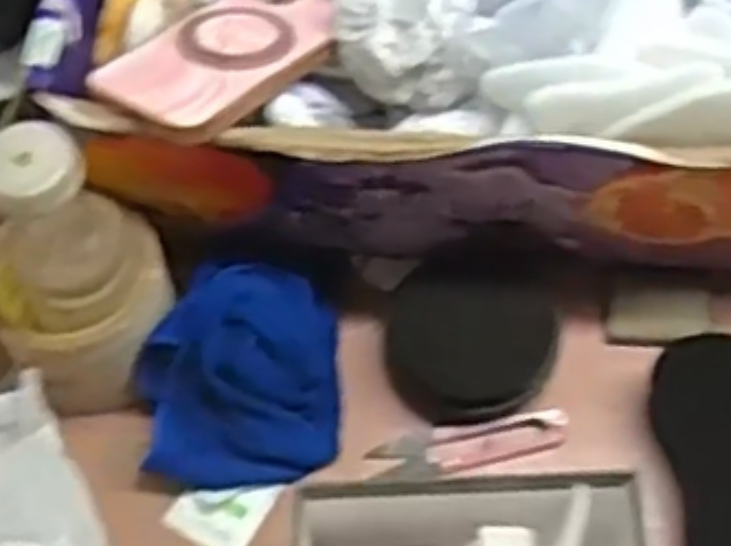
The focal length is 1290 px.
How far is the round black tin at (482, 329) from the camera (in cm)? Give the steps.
Opposite edges: (383, 339), (559, 339)
True size: about 9.2 cm
Size in the image = 559 - 383 = 176 px
Distance from the camera = focal length * true size / size in the image = 1290 * 9.2 / 176 = 67.4 cm
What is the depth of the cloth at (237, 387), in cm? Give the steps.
Opposite edges: (237, 259), (237, 487)
True size: about 11.8 cm
Size in the image = 487 - 259 = 228 px
Distance from the camera = focal length * true size / size in the image = 1290 * 11.8 / 228 = 66.8 cm
